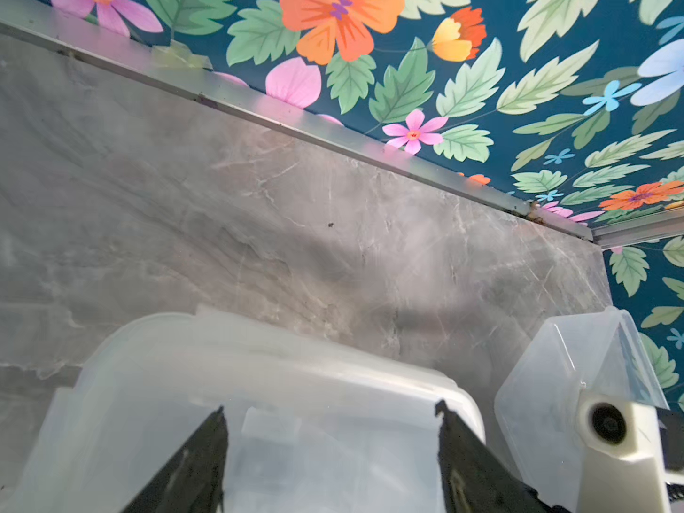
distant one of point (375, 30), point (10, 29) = point (375, 30)
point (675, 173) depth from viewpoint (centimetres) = 38.3
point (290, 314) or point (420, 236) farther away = point (420, 236)
